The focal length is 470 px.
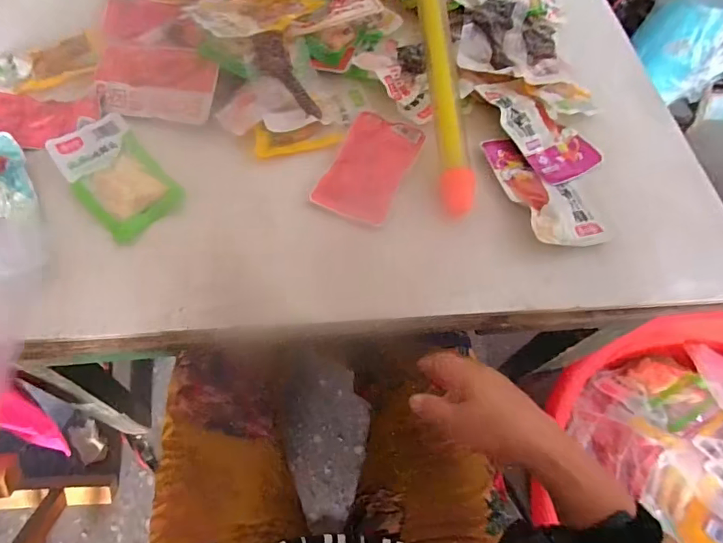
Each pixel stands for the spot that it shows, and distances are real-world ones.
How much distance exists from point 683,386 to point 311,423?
582mm

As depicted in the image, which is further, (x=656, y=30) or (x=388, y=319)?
(x=656, y=30)

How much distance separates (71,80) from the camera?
519 millimetres

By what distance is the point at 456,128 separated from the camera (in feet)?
1.595

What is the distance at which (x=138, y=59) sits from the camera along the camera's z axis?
1.643 ft

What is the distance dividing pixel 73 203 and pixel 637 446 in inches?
30.91

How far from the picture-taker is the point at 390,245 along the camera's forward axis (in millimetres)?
458

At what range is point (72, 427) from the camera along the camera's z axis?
0.745 metres

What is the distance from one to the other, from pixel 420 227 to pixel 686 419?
57.9cm

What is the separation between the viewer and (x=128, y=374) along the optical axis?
32.10 inches

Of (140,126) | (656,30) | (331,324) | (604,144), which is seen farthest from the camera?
(656,30)

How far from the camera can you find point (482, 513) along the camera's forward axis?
441mm

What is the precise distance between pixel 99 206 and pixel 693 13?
1.155 metres

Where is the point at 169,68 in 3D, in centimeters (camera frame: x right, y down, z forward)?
(-21.0, -22.0, 49.8)

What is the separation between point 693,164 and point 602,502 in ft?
1.234

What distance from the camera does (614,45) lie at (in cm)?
62.0

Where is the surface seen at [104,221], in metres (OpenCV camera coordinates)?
(-0.245, -0.047, 0.425)

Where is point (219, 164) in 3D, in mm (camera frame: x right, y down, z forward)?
(-146, -108, 467)

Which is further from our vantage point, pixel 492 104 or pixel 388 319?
pixel 492 104

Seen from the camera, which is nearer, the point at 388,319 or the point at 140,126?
the point at 388,319

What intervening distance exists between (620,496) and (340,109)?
0.428 meters

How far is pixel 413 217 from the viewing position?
1.531ft

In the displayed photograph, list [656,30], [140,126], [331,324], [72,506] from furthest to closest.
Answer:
[656,30] → [72,506] → [140,126] → [331,324]
